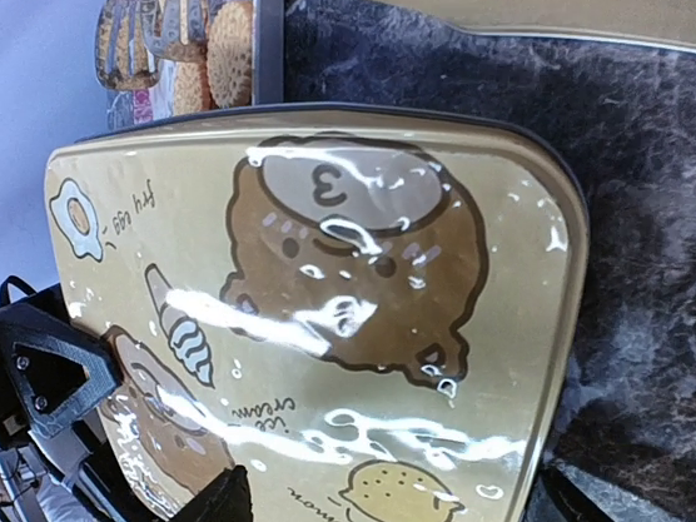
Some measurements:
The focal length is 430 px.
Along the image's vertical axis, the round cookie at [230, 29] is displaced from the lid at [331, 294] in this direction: up.
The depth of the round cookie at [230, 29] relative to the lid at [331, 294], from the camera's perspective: farther.
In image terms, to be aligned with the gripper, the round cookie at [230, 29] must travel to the right.
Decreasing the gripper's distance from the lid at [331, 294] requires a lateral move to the left.
